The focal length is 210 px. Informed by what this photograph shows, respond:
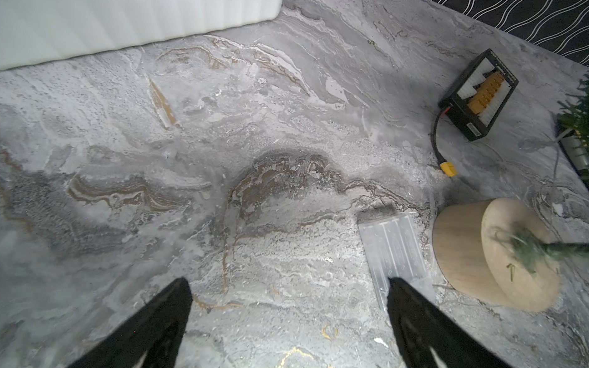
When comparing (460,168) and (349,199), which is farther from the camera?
(460,168)

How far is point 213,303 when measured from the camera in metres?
0.168

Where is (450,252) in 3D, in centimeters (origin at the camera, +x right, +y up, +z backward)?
(15.7, -6.4, -21.7)

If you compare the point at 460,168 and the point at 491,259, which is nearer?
the point at 491,259

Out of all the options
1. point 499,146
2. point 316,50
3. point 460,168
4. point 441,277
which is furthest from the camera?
point 499,146

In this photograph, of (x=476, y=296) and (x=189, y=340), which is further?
(x=476, y=296)

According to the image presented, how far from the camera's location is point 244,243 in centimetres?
18.4

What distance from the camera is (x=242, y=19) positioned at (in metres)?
0.217

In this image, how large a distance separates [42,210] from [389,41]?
1.348ft

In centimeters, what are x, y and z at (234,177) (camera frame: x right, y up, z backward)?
(-5.6, 0.6, -19.4)

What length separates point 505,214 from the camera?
206mm

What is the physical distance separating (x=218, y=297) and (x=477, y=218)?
24.2cm

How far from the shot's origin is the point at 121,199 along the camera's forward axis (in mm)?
165

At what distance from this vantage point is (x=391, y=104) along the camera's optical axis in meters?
0.268

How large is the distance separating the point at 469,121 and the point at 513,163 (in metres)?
0.103

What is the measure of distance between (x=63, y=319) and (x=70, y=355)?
0.073 feet

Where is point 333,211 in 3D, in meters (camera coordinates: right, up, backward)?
(0.038, -0.025, -0.214)

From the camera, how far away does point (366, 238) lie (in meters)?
0.204

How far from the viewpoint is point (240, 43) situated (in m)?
0.227

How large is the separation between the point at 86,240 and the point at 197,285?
0.285 feet

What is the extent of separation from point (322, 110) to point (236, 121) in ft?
0.322

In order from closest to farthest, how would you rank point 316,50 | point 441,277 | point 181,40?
point 181,40 → point 441,277 → point 316,50

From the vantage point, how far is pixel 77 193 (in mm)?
158
